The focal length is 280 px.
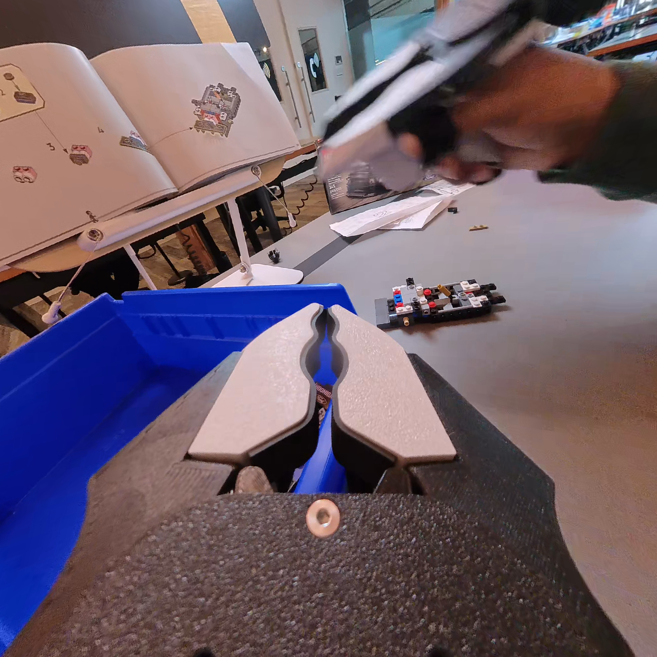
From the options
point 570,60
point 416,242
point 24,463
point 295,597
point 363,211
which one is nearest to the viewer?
point 295,597

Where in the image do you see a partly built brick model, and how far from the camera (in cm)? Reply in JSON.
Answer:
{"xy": [439, 302], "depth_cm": 28.9}

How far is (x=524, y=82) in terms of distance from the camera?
163 mm

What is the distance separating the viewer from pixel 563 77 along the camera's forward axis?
6.37 inches

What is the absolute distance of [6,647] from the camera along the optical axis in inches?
4.80

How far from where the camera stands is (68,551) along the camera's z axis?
19.5 centimetres

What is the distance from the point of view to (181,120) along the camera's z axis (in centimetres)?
29.4

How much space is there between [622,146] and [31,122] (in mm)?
434

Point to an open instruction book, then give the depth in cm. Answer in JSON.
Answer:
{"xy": [142, 117], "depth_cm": 27.7}

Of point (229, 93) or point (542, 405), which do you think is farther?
point (229, 93)

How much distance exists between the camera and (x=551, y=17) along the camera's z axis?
0.494 ft

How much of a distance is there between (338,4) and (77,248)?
694.5 cm

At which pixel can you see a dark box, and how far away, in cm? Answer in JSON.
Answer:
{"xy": [355, 188], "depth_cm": 62.4}

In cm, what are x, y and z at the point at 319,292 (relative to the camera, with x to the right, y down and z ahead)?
(-0.6, -2.6, 19.3)

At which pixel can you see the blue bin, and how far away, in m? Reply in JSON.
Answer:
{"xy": [106, 355], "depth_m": 0.299}

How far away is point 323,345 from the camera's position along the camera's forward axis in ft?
0.719

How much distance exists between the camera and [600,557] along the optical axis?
5.17 inches

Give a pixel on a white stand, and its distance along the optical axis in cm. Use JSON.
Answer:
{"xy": [263, 275], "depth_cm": 47.7}

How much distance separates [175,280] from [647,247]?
2.953 meters

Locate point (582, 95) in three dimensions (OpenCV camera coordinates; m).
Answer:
(0.151, -0.139, 0.164)

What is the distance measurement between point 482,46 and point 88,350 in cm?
39.4
